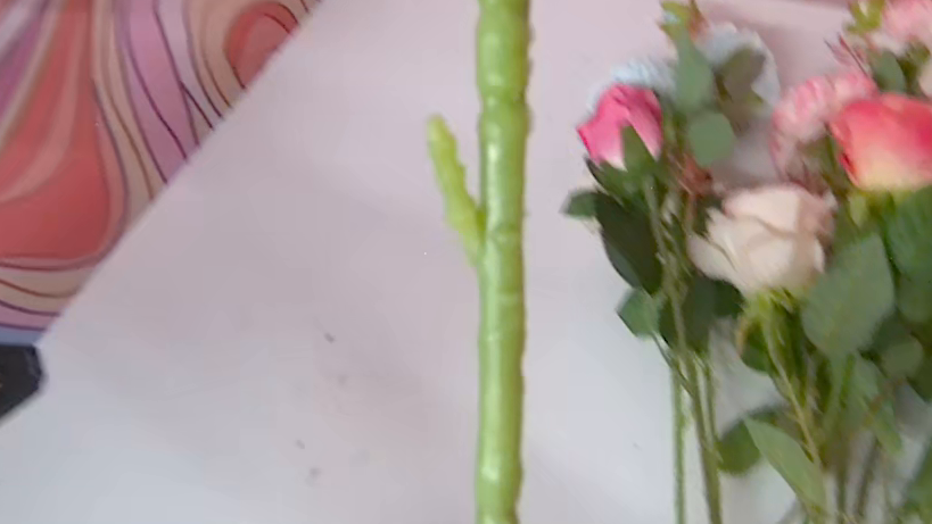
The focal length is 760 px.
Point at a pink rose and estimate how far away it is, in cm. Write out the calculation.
Pixel: (899, 140)
Edges: (884, 95), (919, 188)
Apparent size = sqrt((919 - 884)^2 + (188 - 95)^2) = 99 px
True size ≈ 5.3 cm
Distance = focal length * true size / apparent size = 760 * 5.3 / 99 = 40.7 cm
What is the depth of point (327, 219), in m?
0.646
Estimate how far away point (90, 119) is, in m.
0.736
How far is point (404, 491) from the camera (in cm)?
48.6
